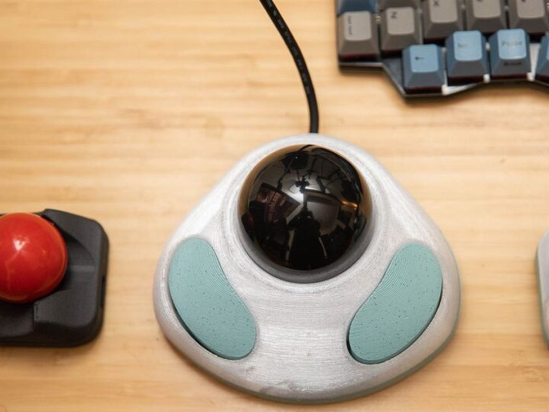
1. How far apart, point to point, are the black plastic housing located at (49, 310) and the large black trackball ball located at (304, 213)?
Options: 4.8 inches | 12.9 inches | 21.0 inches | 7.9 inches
4.8 inches
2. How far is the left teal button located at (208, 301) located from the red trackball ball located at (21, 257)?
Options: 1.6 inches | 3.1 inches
3.1 inches
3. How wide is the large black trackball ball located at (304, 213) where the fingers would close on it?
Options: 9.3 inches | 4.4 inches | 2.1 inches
2.1 inches
